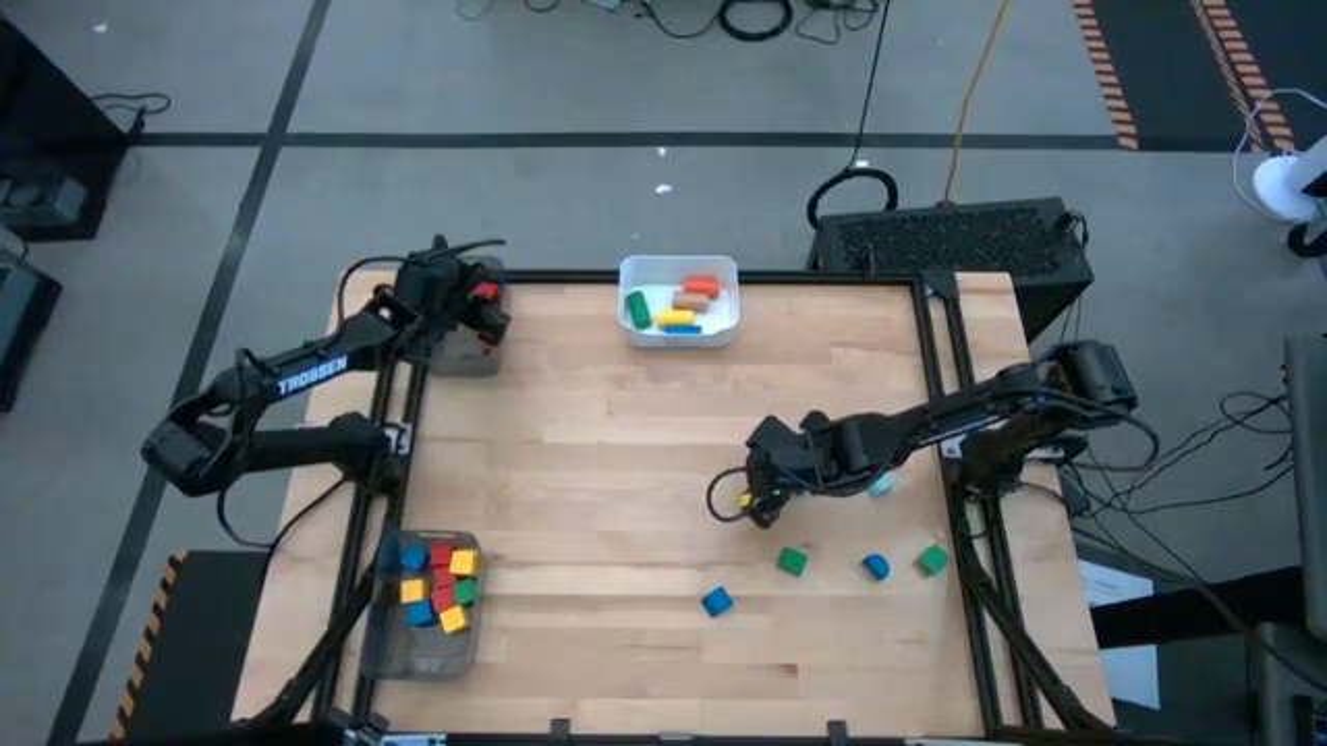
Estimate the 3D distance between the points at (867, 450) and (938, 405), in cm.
9.1
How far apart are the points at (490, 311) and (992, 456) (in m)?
0.73
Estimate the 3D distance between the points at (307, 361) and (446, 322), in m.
0.22
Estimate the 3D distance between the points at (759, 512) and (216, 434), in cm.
65.0
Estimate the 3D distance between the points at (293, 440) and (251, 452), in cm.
6.6
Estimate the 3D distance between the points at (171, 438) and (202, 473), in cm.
5.1
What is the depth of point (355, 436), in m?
0.90
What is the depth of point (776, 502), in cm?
89.8
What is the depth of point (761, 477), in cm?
79.5
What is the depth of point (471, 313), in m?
1.00
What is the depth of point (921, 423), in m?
0.72
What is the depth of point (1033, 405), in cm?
65.4
